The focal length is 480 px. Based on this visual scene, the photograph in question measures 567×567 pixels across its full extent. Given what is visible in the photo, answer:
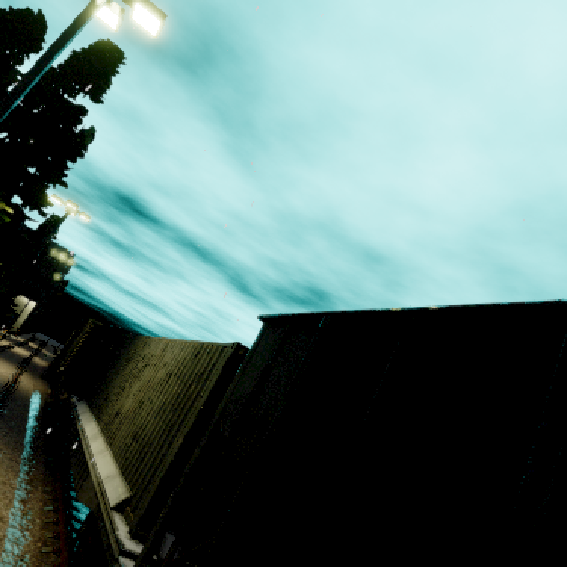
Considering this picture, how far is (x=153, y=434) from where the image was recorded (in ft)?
25.5

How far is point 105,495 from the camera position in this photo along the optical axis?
721cm

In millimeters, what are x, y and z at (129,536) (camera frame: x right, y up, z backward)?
(-1896, -3041, -6001)

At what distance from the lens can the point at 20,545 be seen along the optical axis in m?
8.25

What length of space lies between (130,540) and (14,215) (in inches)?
1388

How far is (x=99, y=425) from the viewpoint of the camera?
38.2 ft

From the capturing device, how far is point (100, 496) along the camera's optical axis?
737 centimetres

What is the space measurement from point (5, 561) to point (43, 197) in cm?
3144

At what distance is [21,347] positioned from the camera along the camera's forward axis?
5446cm

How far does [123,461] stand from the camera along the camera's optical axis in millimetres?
8195

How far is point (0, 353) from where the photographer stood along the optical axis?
118 feet

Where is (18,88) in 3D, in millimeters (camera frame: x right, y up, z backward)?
(-5091, 3728, -9283)

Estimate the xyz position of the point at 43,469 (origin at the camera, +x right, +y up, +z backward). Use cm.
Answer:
(-630, -480, -1290)

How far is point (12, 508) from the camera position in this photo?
9617 millimetres
